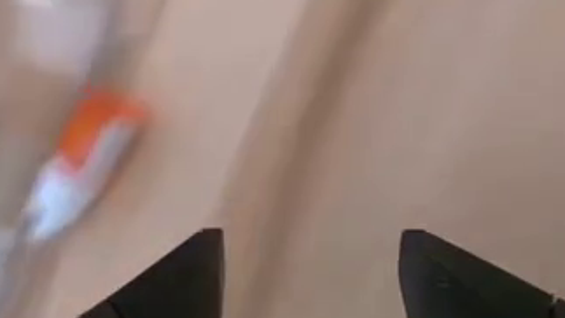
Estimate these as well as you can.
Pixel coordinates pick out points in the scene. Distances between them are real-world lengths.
A straight line from the spot at pixel <126, 254> to the spot at pixel <390, 137> would be 0.086 m long.
Measured point to point, the spot at pixel <109, 271> and the spot at pixel <464, 219> are 0.105 m apart.
The spot at pixel <97, 152> lies at roughly 0.170 m from the camera.
The spot at pixel <390, 137> appears at a camera distance of 0.145 m.
Measured point to point, the spot at pixel <249, 151> and the spot at pixel <86, 304> are 0.072 m apart.
The z-distance from the camera to the spot at pixel <126, 254> is 0.170 m.
The camera's distance to the spot at pixel <86, 304> is greater than its distance to the spot at pixel <464, 219> by 0.037 m.
The camera sees the spot at pixel <109, 271> at a depth of 0.172 m.
